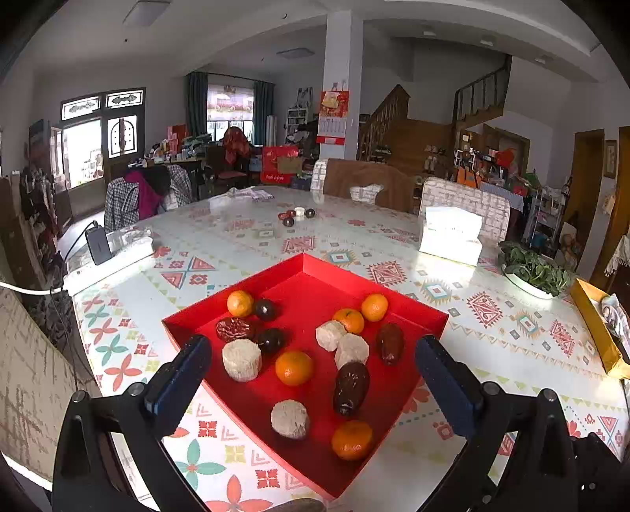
Compute the depth of the shallow red cardboard tray seen at (417,310) in camera coordinates. Use meters.
0.28 m
Estimate the camera's range to the spot at pixel (393,257). Use meters.
0.45 m
the spot at pixel (430,310) or the spot at pixel (166,138) nearer to camera
the spot at pixel (430,310)
Camera distance of the spot at pixel (221,128) in meters?
4.98 m
Please tell me the depth of the spot at pixel (313,67) as seen from the camera. Use meters.
4.62 m
